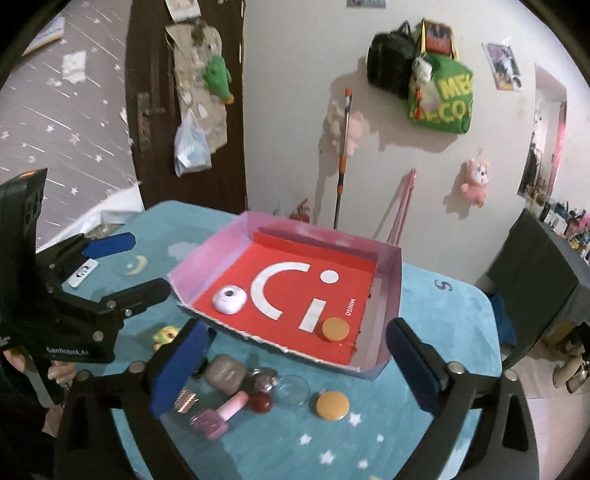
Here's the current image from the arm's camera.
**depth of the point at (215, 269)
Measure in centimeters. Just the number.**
40.0

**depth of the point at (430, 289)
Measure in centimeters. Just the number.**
38.0

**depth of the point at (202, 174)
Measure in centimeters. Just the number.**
111.1

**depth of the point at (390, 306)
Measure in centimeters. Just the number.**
31.4

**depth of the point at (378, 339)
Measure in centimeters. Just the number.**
30.2

